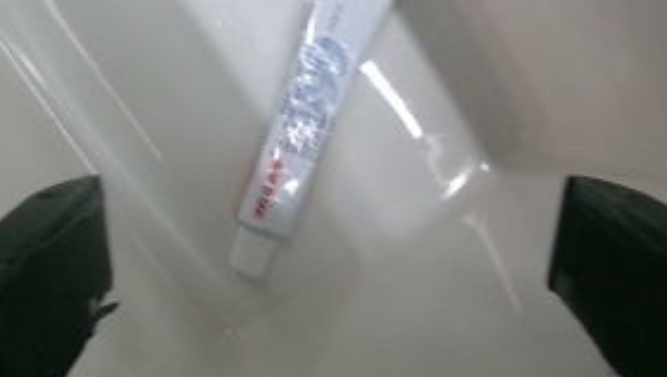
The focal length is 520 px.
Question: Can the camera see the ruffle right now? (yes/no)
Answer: No

